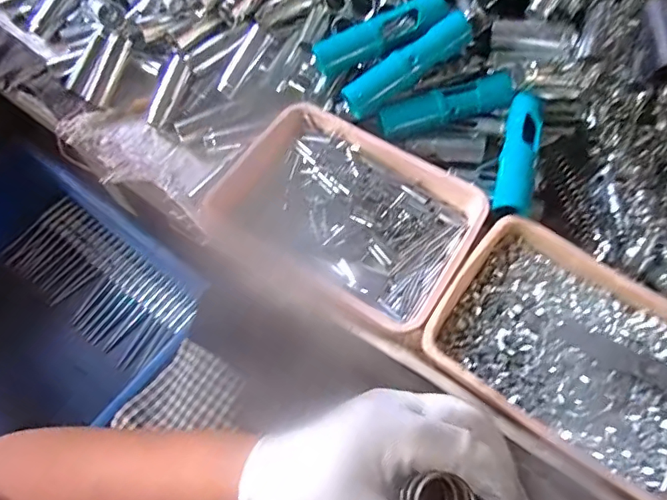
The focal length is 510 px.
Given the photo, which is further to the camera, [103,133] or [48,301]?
[48,301]

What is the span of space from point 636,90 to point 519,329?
0.738ft

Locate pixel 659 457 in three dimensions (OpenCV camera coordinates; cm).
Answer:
(21.8, 13.8, 33.4)

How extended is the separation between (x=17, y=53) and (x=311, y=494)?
0.548 meters

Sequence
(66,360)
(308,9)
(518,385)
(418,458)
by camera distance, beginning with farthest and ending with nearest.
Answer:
(66,360), (308,9), (518,385), (418,458)

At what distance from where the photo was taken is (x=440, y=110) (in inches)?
17.18

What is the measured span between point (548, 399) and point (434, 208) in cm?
17.2

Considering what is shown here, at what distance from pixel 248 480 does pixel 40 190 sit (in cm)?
69.5

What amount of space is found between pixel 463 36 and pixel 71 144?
37.7 cm

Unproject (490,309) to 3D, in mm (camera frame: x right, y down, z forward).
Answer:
(120, 45, 385)

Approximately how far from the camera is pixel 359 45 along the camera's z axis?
0.440 metres

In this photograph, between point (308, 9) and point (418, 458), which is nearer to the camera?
point (418, 458)

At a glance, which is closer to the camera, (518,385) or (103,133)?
(518,385)

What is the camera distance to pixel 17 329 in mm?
731

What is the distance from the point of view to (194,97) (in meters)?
0.491

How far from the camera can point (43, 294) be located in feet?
2.507

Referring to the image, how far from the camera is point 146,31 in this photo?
48.1cm

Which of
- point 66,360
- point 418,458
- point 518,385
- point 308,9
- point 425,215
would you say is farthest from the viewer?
point 66,360

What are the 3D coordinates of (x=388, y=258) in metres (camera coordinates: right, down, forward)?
(0.046, 0.006, 0.419)

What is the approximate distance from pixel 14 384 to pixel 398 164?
0.603 metres

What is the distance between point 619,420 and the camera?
0.350 metres

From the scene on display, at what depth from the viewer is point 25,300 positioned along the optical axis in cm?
75.3

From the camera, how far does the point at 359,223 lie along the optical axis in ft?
1.398
